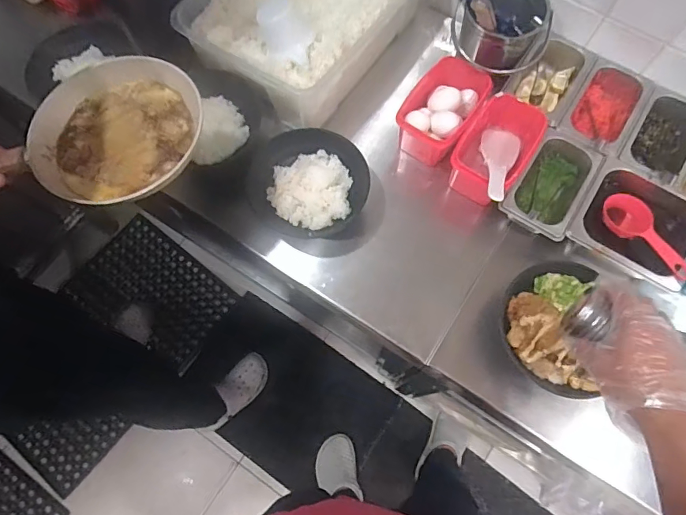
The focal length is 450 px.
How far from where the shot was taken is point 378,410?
4.470 feet

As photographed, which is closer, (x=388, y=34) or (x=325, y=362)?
(x=388, y=34)

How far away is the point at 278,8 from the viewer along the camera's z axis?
72.4 cm

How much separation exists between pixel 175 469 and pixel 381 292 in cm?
103.2

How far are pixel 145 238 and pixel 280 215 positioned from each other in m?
1.037

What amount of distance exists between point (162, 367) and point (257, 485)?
0.460 meters

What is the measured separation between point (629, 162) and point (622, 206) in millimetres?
74

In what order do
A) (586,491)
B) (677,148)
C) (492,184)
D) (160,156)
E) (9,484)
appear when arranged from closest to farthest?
(160,156)
(492,184)
(677,148)
(586,491)
(9,484)

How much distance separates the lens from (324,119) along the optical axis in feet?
2.550

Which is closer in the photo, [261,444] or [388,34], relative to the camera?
[388,34]

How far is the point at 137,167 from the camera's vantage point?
1.810 feet

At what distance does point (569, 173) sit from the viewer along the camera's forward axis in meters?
0.739

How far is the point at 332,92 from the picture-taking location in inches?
28.78

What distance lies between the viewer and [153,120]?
22.69 inches

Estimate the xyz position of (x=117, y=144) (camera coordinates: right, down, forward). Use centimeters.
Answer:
(-27.3, -13.8, 56.0)

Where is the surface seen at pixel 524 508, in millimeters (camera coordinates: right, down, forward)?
(517, 717, 1281)

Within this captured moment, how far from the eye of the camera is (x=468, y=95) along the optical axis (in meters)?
0.737

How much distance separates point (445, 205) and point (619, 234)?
10.68 inches

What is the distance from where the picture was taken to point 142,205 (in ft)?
5.118

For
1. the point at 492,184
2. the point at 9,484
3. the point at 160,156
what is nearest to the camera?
the point at 160,156

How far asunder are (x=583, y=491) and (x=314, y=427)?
0.753 metres

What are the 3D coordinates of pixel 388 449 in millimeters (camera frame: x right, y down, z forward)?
(133, 564, 1332)

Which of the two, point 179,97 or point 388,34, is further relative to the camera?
point 388,34
